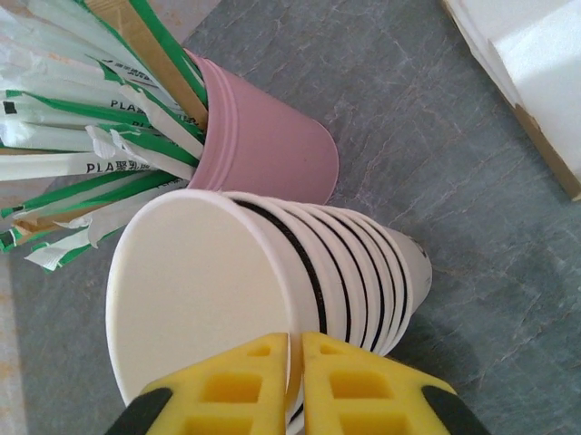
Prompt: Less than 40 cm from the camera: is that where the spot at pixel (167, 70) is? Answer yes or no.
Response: yes

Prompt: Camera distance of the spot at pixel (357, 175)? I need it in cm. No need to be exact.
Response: 31

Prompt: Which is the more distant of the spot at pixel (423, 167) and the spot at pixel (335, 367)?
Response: spot at pixel (423, 167)

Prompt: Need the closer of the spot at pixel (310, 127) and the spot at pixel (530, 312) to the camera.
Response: spot at pixel (530, 312)

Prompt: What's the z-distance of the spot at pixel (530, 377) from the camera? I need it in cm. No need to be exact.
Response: 23

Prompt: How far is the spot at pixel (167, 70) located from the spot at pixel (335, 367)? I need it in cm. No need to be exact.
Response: 15

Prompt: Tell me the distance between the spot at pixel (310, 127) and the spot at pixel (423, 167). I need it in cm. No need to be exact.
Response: 10

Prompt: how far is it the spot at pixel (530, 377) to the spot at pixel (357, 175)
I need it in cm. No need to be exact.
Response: 19

